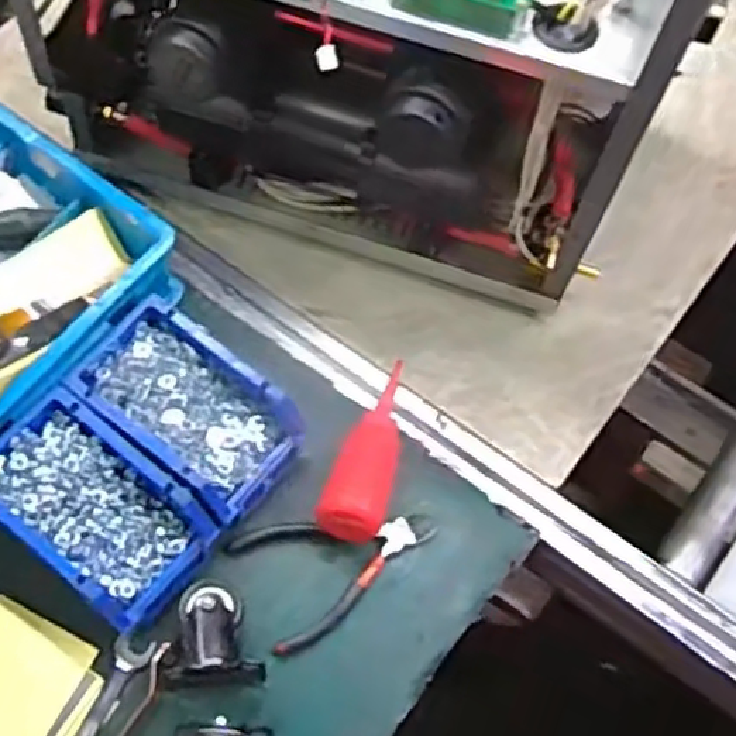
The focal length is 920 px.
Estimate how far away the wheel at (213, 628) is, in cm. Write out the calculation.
Opposite edges: (211, 581), (211, 684)
Real size ≈ 7.4 cm
Apparent size = 684 - 581 = 103 px
Distance from the camera = focal length · real size / apparent size = 920 · 7.4 / 103 = 66.1 cm
